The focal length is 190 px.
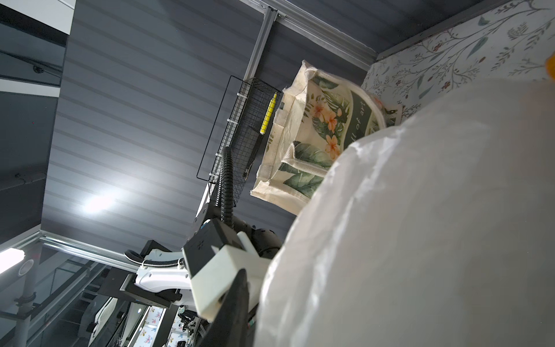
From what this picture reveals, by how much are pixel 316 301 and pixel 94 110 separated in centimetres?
88.2

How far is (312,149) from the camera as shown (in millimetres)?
319

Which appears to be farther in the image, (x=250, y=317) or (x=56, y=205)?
(x=56, y=205)

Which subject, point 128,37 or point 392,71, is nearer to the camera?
point 392,71

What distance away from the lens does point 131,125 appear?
0.687 m

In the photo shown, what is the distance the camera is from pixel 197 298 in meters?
0.105

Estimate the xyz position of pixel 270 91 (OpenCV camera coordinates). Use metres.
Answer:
(0.011, -0.259, 0.691)

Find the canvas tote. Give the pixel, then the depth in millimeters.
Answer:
[315, 135], 319 millimeters

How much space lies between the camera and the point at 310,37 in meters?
0.667

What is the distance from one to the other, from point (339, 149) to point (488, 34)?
0.947 ft

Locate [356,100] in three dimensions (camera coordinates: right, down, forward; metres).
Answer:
(0.174, -0.125, 0.380)

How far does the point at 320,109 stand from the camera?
0.332 meters

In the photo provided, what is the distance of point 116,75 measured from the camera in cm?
64.8

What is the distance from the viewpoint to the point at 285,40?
0.668 metres

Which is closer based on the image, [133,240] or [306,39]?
[306,39]

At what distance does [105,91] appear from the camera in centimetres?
65.6

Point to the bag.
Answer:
[421, 210]

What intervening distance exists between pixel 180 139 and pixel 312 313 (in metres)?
0.734

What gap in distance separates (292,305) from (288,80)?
71.9 cm
